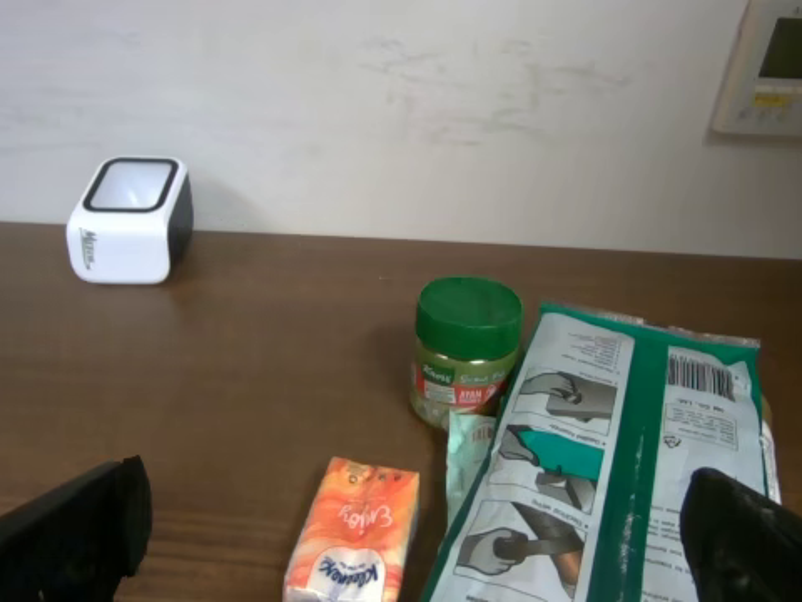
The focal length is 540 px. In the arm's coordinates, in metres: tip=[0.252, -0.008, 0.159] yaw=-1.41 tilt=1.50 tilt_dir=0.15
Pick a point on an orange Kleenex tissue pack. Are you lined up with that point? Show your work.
Orange Kleenex tissue pack: pixel (346, 566)
Where the gripper would land if it went straight down: below the picture
Offset right in the picture ≈ -0.019 m
Offset up in the picture ≈ 0.086 m
Picture right, in the arm's axes = (cos(yaw), sin(yaw)) = (cos(-1.41), sin(-1.41)) = (0.160, -0.987)
Picture up, in the arm's axes = (-sin(yaw), cos(yaw)) = (0.987, 0.160)
Move = offset right · picture right + offset up · picture up = -0.019 · (0.160, -0.987) + 0.086 · (0.987, 0.160) = (0.082, 0.033) m
New position = tip + move = (0.252, -0.008) + (0.082, 0.033) = (0.334, 0.025) m
Distance to move = √(0.082² + 0.033²) = 0.088 m
Lined up (within 0.02 m)? 0.088 ≥ 0.02, so no
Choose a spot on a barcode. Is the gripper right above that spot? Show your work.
Barcode: pixel (695, 375)
Where the gripper would land if it went straight down: below the picture
Offset right in the picture ≈ 0.176 m
Offset up in the picture ≈ 0.191 m
Picture right, in the arm's axes = (cos(yaw), sin(yaw)) = (cos(-1.41), sin(-1.41)) = (0.160, -0.987)
Picture up, in the arm's axes = (-sin(yaw), cos(yaw)) = (0.987, 0.160)
Move = offset right · picture right + offset up · picture up = 0.176 · (0.160, -0.987) + 0.191 · (0.987, 0.160) = (0.217, -0.143) m
New position = tip + move = (0.252, -0.008) + (0.217, -0.143) = (0.469, -0.151) m
Distance to move = √(0.217² + (-0.143)²) = 0.260 m
Lined up (within 0.02 m)? 0.260 ≥ 0.02, so no
